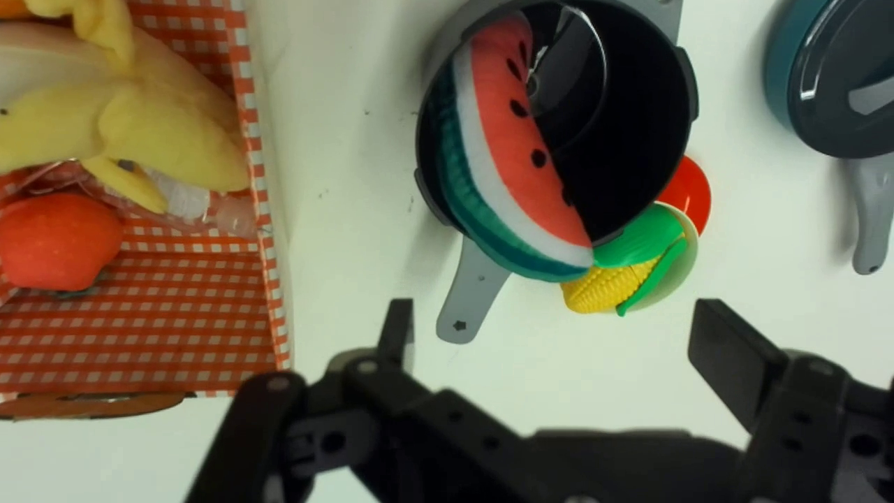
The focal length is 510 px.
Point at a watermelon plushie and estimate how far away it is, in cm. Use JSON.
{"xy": [501, 182], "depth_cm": 20.3}
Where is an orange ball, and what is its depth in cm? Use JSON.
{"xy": [60, 228], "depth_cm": 25.7}
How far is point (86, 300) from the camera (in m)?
0.28
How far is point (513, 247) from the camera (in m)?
0.21
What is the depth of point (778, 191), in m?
0.33
